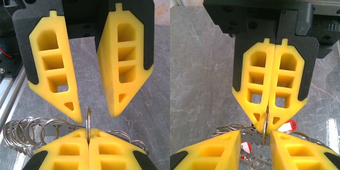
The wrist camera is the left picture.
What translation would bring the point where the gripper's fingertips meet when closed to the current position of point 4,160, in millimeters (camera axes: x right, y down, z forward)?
(-140, 93, 144)

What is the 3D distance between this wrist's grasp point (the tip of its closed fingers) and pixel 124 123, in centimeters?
21.3

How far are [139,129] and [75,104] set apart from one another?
24.2 cm

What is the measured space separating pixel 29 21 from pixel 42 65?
23 mm

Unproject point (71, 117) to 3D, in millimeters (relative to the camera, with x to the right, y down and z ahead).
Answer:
(-8, 20, 85)

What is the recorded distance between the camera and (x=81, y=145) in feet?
0.230

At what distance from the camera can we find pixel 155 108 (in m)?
0.310

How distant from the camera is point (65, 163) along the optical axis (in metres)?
0.059

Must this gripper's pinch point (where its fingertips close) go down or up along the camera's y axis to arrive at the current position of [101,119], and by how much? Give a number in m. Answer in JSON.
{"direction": "down", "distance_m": 0.039}

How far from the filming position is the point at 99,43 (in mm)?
111

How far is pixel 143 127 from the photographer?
0.282 metres

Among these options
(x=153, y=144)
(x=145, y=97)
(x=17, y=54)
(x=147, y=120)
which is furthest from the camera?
(x=17, y=54)

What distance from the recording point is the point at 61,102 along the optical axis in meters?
0.082

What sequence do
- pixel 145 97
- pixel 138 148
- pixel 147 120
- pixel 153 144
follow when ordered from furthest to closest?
pixel 145 97 → pixel 147 120 → pixel 153 144 → pixel 138 148

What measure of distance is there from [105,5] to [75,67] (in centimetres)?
30.8

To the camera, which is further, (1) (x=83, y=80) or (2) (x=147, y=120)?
(1) (x=83, y=80)

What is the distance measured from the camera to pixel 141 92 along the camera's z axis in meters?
0.338

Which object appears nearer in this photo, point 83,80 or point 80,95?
point 80,95

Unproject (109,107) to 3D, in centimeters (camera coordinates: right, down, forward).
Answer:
(1.7, 1.6, 9.6)

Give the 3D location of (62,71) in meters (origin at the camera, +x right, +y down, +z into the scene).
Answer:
(-0.013, -0.008, 0.078)

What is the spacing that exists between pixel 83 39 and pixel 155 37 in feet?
0.873

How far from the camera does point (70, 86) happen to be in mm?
80

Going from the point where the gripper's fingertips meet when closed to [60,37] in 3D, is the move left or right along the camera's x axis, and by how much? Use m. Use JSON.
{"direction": "left", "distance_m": 0.017}

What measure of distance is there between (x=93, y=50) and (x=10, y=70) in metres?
0.240

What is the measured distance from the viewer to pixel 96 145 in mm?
69

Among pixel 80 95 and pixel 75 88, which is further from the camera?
pixel 80 95
